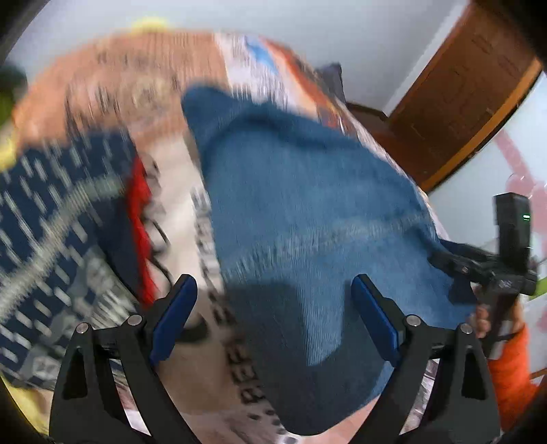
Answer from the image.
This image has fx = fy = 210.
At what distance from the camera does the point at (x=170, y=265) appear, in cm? 16.5
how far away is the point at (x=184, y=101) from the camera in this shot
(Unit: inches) 6.8
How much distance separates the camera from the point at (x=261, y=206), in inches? 5.7
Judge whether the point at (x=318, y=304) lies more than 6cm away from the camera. Yes.
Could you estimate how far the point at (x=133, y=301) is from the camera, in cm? 11.3
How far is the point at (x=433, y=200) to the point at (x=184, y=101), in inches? 52.6
